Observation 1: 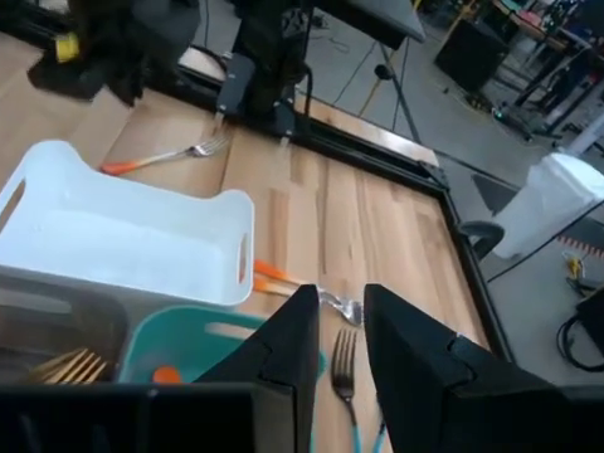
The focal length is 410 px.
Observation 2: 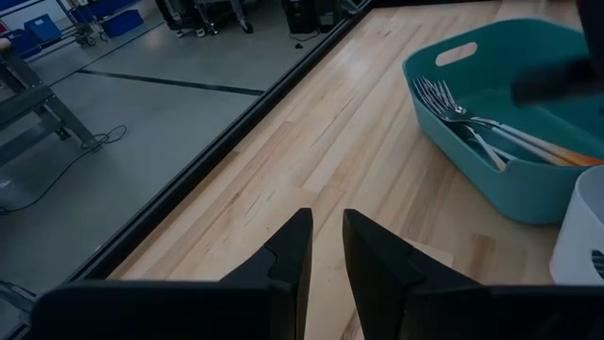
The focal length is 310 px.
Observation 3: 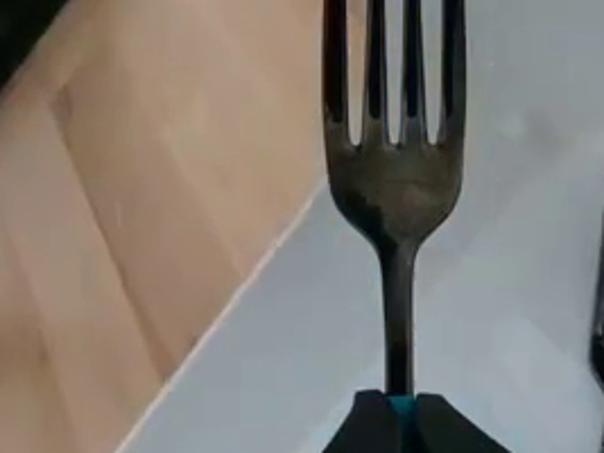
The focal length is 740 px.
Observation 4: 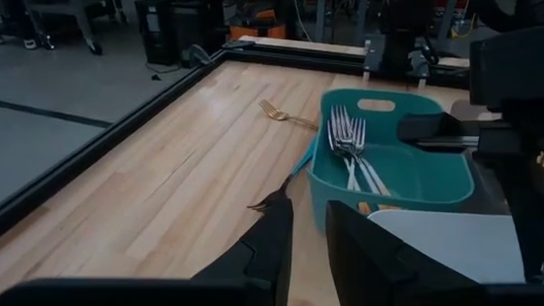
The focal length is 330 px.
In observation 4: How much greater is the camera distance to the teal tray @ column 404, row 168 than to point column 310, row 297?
141mm.
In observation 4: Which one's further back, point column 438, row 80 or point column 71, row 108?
Point column 71, row 108.
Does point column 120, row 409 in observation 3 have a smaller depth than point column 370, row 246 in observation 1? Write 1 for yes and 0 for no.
1
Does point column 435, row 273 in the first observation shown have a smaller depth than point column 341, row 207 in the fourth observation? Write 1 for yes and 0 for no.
0
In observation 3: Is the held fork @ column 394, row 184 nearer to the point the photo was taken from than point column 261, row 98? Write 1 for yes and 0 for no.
1
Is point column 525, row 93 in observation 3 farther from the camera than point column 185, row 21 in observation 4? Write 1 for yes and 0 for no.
0
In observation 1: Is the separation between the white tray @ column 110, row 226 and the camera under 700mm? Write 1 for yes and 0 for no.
1
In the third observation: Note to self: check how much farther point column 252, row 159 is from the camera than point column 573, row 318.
87mm.
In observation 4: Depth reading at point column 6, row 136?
2083mm.
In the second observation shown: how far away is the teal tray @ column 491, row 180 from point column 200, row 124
2170mm.
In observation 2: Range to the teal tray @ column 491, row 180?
241mm.
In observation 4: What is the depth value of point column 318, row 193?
306mm.
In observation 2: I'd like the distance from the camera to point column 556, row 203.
217mm.
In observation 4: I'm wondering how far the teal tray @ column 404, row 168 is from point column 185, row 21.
2869mm.
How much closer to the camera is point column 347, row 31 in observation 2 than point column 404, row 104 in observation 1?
2753mm.
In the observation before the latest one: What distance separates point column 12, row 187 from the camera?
350mm.
